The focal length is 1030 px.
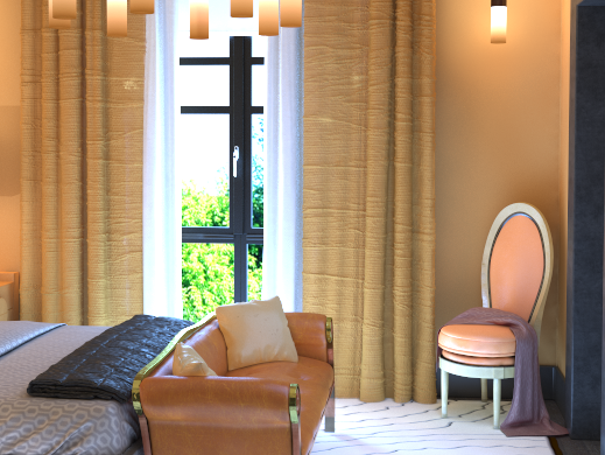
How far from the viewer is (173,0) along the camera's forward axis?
5.97 meters

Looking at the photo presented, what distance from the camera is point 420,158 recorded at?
582cm

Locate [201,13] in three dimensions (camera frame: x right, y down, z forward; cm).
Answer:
(-45, -96, 460)

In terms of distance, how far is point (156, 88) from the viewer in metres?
5.97

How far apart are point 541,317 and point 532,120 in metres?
1.13

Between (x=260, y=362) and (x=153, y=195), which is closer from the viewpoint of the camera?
(x=260, y=362)

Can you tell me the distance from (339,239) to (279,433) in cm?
222

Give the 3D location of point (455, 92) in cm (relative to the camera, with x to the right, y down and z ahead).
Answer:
(88, -78, 593)

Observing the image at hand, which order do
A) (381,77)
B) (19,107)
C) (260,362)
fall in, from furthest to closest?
(19,107) > (381,77) > (260,362)

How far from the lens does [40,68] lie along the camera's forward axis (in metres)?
6.05

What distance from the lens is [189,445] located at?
3887mm

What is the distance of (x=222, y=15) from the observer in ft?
20.6

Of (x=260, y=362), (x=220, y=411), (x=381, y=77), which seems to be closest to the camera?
(x=220, y=411)

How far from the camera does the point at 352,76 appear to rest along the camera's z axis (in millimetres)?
5848

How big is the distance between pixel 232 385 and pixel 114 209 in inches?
98.6

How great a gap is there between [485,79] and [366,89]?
69 centimetres

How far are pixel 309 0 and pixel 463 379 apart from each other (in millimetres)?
2360

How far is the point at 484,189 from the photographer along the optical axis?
5.95m

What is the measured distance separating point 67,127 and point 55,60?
0.40m

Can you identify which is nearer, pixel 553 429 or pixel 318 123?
pixel 553 429

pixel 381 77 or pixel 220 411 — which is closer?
pixel 220 411

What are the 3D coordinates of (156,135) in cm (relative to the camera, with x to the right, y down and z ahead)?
(-85, -53, 600)

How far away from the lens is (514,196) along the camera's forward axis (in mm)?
5939
